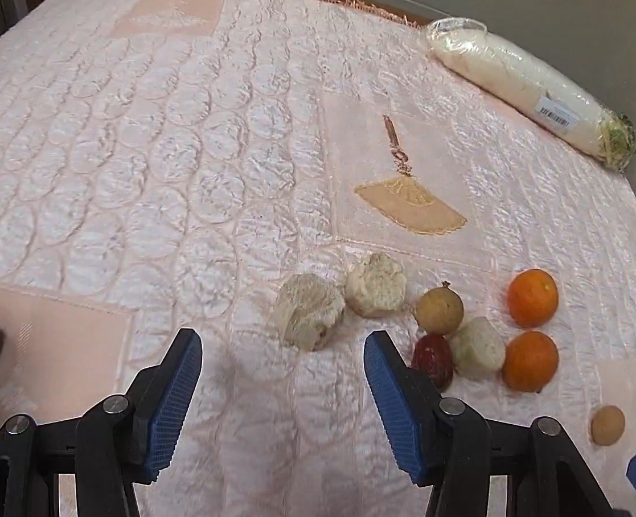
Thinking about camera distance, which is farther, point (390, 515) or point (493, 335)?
point (493, 335)

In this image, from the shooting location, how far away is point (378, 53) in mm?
302

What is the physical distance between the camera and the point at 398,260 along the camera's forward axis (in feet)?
0.60

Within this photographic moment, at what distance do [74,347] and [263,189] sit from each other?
0.402ft

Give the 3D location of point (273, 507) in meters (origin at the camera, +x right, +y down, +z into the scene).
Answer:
(-0.015, 0.097, 0.112)

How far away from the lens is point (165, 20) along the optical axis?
0.844ft

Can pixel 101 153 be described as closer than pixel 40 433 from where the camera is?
No

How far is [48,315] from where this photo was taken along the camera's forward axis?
12.0cm

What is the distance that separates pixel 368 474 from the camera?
5.01 inches

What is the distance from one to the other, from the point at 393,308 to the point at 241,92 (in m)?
0.17

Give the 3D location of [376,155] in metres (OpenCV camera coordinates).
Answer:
(0.039, -0.067, 0.222)

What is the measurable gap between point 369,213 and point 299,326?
0.09 meters

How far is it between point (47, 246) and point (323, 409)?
151 mm

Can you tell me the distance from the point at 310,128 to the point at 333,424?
175 millimetres

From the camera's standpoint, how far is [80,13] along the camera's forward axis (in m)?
0.25

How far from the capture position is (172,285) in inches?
5.69

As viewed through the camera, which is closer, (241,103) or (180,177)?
(180,177)

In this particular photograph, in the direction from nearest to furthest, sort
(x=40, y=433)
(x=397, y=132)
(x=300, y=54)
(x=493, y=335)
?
(x=40, y=433) → (x=493, y=335) → (x=397, y=132) → (x=300, y=54)

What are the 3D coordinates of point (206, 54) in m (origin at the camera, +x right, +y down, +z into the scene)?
(-0.086, -0.165, 0.238)

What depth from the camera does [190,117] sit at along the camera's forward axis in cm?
19.7

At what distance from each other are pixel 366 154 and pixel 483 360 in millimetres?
143

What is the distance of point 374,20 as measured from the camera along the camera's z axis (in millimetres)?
352

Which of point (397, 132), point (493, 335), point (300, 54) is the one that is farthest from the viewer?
point (300, 54)
